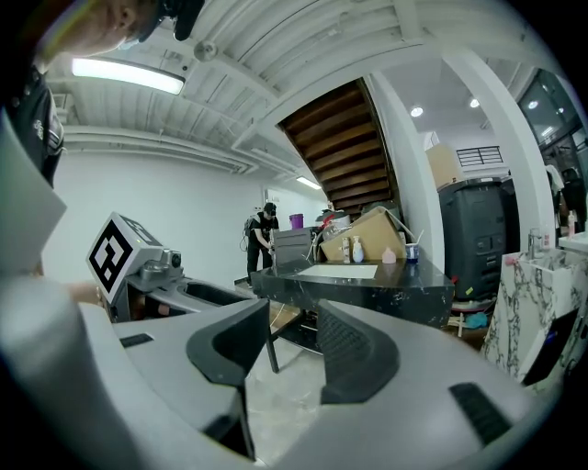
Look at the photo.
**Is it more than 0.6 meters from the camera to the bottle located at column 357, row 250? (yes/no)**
Yes

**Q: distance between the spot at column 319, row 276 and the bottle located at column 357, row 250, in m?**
Close to 0.37 meters.

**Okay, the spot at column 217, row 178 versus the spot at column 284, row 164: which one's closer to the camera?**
The spot at column 217, row 178, it seems.

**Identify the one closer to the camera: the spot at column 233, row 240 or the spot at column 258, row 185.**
The spot at column 233, row 240 is the nearer one.

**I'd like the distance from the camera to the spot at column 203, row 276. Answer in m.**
2.02 meters, roughly.

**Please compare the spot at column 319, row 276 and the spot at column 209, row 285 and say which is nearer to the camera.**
The spot at column 209, row 285 is nearer.

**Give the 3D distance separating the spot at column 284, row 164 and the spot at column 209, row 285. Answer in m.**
3.29 meters

